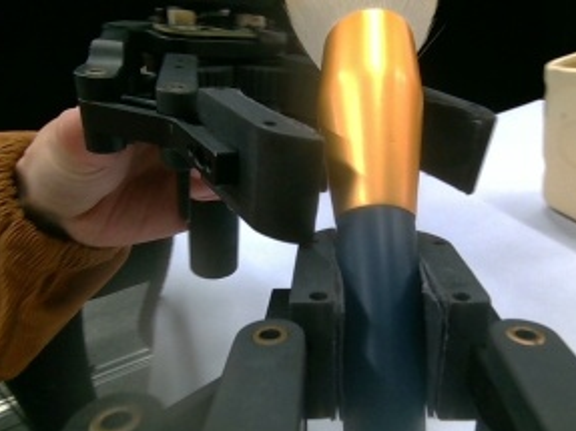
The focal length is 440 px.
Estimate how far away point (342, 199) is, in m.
0.084
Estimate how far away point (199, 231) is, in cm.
22.4
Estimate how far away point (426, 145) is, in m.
0.131
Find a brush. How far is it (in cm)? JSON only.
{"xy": [382, 403], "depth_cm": 7.1}
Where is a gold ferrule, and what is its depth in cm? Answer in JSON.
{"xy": [370, 95], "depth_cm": 8.6}
